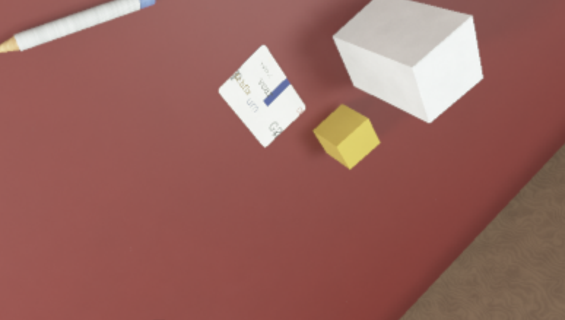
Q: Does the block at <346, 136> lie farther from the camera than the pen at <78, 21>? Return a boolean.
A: true
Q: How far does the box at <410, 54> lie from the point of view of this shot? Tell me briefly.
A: About 38.7 centimetres.
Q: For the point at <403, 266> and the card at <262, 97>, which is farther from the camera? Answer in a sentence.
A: The point at <403, 266> is more distant.
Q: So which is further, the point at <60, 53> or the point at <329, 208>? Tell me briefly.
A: The point at <329, 208>.
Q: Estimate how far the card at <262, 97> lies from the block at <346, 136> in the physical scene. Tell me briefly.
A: Somewhere around 9.1 centimetres.
